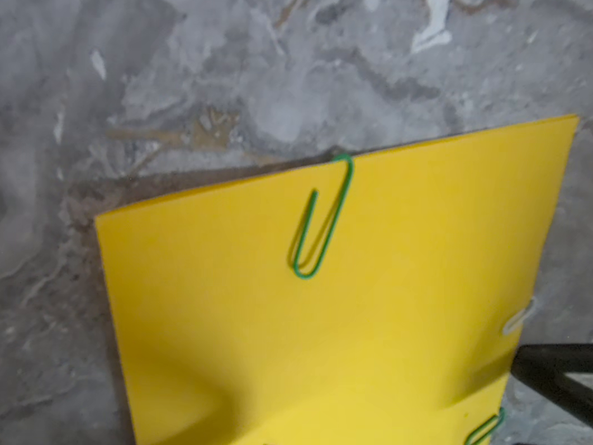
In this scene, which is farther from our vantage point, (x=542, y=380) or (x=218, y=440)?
(x=542, y=380)

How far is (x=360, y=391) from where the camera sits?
120 millimetres

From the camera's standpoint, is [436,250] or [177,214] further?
[436,250]

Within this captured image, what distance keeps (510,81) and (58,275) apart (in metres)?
0.12

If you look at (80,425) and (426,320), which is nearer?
(80,425)

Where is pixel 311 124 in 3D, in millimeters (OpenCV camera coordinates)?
(2, -19, 86)

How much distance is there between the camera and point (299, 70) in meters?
0.08

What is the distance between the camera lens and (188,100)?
0.225ft

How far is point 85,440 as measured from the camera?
73mm

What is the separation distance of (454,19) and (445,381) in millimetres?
108

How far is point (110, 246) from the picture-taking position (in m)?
0.07

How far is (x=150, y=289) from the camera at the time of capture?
0.07 metres

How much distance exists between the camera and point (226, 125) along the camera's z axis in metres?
0.07

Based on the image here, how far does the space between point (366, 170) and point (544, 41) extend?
0.203 feet

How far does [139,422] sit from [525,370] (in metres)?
0.15

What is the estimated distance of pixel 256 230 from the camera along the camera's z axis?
8.3 cm

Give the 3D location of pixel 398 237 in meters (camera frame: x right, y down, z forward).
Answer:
(0.025, 0.004, 0.110)

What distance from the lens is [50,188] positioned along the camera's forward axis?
0.06 m

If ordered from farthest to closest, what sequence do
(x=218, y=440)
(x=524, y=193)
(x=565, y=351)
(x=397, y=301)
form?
(x=565, y=351), (x=524, y=193), (x=397, y=301), (x=218, y=440)

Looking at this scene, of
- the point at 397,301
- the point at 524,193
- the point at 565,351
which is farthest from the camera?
the point at 565,351

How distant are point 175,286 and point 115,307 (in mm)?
13

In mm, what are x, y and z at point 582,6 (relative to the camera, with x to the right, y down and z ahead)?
(72, -53, 127)

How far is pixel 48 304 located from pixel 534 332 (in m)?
0.18
